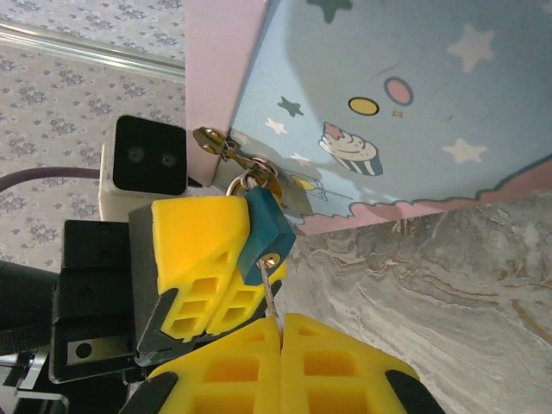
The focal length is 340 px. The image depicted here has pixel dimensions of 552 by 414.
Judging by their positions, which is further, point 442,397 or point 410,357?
point 410,357

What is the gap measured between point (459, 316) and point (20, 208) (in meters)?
0.777

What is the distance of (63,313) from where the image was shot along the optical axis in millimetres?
128

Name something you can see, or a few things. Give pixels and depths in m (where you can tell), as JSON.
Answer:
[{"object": "tin", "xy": [389, 129]}, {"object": "brass hasp", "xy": [220, 145]}, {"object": "marbled table", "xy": [415, 294], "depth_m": 0.184}]

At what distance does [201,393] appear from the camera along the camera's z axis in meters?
0.059

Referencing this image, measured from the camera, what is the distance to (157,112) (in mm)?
777

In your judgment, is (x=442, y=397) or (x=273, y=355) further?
(x=442, y=397)

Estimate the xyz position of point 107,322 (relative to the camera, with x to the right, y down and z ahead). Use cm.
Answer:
(-7.0, 4.8, 13.7)

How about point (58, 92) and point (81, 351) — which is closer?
point (81, 351)

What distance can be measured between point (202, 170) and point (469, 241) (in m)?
0.131

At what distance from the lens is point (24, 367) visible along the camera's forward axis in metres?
0.170

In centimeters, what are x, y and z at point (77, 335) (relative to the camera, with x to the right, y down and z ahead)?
(-7.8, 5.0, 13.0)

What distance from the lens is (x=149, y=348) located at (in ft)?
0.408

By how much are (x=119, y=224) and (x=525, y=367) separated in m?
0.179

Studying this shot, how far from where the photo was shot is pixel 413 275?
0.187 m

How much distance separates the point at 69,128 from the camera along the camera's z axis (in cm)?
71.1

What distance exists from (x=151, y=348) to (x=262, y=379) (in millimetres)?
80

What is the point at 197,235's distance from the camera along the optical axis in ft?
0.348
